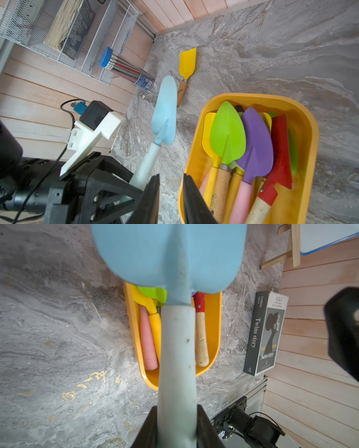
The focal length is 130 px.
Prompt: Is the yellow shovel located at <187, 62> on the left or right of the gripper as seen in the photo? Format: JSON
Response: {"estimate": "right"}

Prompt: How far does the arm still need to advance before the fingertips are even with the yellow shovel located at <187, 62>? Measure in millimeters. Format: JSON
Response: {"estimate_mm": 376}

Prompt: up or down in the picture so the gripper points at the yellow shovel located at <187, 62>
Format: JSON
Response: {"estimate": "up"}

